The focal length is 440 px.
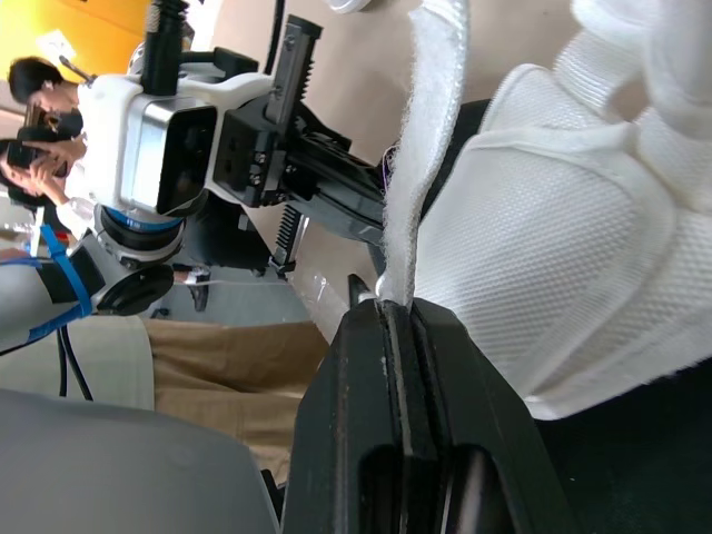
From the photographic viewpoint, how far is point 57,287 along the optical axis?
323mm

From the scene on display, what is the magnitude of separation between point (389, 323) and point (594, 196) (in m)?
0.06

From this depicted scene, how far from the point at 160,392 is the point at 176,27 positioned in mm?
631

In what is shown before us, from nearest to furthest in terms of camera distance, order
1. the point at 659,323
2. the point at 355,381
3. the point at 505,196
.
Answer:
the point at 355,381
the point at 659,323
the point at 505,196

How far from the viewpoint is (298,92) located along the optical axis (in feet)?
0.61

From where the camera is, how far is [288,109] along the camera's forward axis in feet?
0.60

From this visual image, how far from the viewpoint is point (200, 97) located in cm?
17.8

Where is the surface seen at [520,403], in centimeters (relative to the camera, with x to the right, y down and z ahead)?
(2.5, 2.0, 6.4)

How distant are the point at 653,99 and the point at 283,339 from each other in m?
0.83

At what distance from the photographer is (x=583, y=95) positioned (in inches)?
4.24

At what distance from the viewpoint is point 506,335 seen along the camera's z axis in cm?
11.4

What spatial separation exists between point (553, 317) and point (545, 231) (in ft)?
0.07

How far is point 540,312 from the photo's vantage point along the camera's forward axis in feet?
0.35

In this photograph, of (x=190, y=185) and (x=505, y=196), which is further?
(x=190, y=185)

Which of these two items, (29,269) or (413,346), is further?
(29,269)

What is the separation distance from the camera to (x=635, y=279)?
0.290 ft

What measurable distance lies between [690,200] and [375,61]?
231mm

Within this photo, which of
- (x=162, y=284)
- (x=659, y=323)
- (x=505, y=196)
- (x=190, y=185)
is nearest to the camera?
(x=659, y=323)

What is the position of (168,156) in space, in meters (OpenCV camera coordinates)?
(-0.071, -0.044, 0.163)

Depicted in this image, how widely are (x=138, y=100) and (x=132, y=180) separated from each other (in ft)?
0.10

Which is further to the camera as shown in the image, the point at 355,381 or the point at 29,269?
the point at 29,269

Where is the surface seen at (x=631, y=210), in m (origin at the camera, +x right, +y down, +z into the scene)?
(0.058, -0.013, 0.089)

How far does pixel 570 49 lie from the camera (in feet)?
0.37
